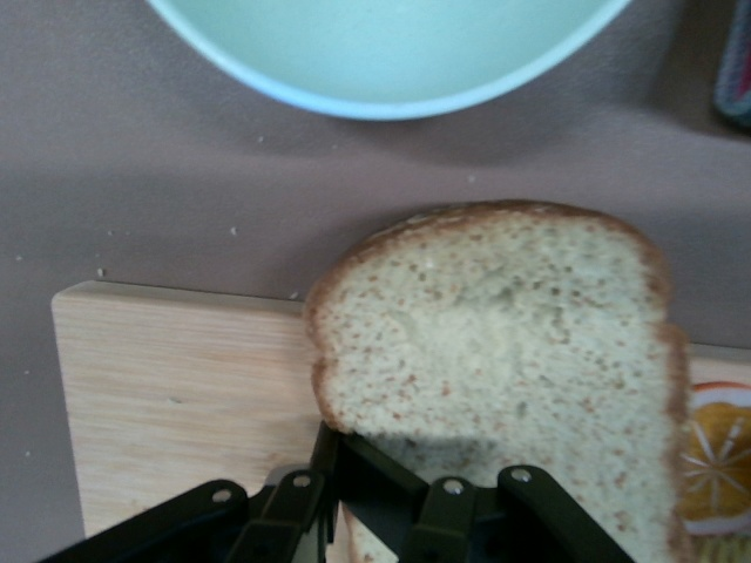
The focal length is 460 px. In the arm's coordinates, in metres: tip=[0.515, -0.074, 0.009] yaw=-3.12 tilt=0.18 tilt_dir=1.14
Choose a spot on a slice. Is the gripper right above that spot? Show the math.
Slice: at (491, 337)
Where the gripper would land: (352, 425)
Error right in the image ≈ 0.044 m
Error up in the image ≈ 0.053 m
Image right, in the arm's axes = (cos(yaw), sin(yaw)) = (cos(-3.12), sin(-3.12)) = (-1.000, -0.022)
Image up, in the arm's axes = (-sin(yaw), cos(yaw)) = (0.022, -1.000)
Move = error right × image right + error up × image up = 0.044 × (-1.000, -0.022) + 0.053 × (0.022, -1.000) = (-0.043, -0.054) m
New position = tip + move = (0.515, -0.074) + (-0.043, -0.054) = (0.472, -0.128) m
Distance to move = √((-0.043)² + (-0.054)²) = 0.069 m
Lined up (within 0.02 m)? 0.069 ≥ 0.02, so no
